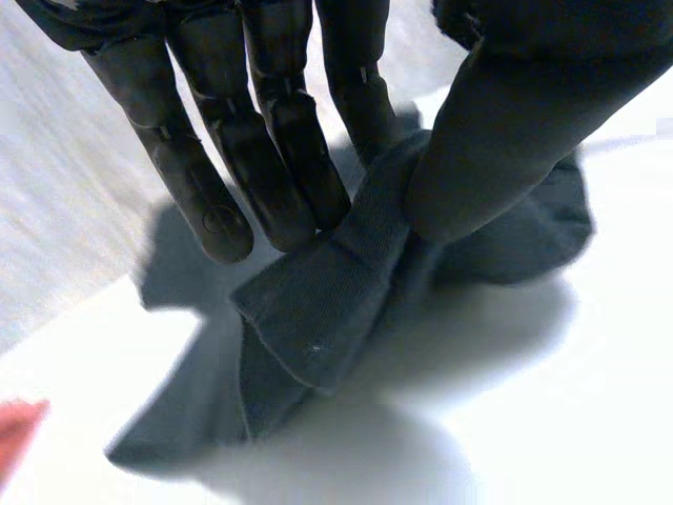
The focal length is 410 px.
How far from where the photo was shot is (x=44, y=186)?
57.8cm

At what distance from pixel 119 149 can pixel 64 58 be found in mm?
139

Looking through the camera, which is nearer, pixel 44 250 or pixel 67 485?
pixel 67 485

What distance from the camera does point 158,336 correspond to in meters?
0.38

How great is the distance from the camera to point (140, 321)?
43.1cm

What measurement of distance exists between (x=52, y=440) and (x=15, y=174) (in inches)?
16.83

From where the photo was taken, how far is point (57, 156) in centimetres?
58.7

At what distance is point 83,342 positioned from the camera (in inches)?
17.87

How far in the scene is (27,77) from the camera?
560 millimetres

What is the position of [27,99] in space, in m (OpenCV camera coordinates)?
(-0.425, -0.215, 0.561)

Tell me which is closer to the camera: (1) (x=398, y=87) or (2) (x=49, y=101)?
(2) (x=49, y=101)

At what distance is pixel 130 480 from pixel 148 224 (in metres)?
0.52

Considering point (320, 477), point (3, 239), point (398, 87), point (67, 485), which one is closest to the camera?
point (320, 477)

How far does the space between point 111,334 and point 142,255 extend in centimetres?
26.0

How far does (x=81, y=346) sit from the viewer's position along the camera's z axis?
0.44 metres

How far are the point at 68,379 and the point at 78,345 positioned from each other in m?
0.08

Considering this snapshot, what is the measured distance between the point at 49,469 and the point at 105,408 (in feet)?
0.16

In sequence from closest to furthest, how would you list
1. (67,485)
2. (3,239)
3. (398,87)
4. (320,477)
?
(320,477) < (67,485) < (3,239) < (398,87)

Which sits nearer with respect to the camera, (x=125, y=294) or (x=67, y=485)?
(x=67, y=485)

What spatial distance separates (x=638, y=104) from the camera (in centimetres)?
38.8

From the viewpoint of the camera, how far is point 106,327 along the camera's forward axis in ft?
1.52

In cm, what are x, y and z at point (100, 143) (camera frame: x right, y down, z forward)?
(-36.0, -17.1, 62.2)

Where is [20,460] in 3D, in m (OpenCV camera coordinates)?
(-0.223, 0.144, 0.288)
